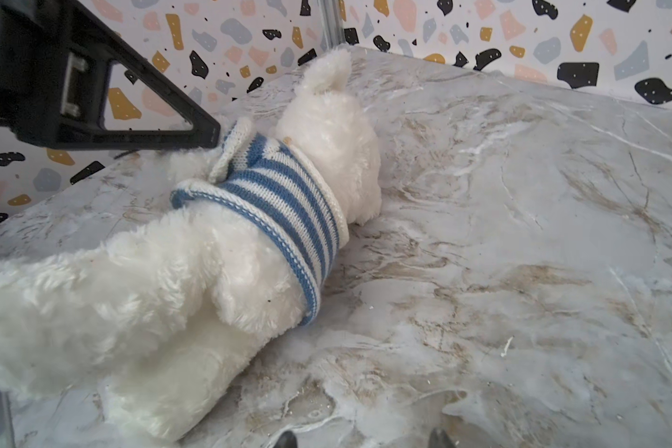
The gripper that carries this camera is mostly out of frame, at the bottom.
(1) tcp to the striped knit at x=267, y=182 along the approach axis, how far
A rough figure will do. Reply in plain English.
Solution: Counting only the direction the gripper points, the striped knit at x=267, y=182 is ahead of the jaw tips by 14 cm.
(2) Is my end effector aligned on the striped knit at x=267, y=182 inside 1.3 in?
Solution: No.
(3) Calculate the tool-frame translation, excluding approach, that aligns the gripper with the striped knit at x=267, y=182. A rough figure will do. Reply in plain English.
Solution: The in-plane displacement from the gripper axis to the striped knit at x=267, y=182 amounts to 6 cm left and 4 cm up.
